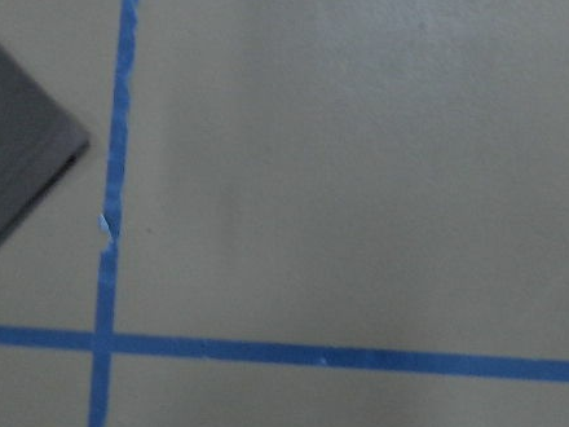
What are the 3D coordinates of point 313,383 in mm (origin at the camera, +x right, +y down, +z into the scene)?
(14, 84, 295)

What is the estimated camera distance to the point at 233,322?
0.995 feet

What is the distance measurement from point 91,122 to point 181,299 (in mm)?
107

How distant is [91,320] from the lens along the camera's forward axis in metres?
0.314

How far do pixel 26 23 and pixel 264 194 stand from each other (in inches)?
6.52

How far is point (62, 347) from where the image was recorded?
0.315 meters

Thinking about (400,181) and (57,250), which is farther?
(57,250)

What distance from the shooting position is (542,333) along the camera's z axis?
282 mm

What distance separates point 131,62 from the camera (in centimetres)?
32.3

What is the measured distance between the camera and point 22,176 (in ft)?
1.070

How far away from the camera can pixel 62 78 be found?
1.077 feet

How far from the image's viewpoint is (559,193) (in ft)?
0.939

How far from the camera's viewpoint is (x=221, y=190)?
12.20 inches

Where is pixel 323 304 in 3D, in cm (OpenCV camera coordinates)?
(2.0, 4.5, 29.8)

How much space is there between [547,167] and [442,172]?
50mm

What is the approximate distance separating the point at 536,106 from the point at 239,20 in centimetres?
15.8

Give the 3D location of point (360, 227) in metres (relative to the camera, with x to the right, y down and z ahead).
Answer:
(0.038, 0.007, 0.298)

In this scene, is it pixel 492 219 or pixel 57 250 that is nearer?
pixel 492 219

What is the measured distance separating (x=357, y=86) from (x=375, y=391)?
153 mm

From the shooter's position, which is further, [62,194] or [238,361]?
[62,194]

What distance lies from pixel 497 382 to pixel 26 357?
0.780 ft
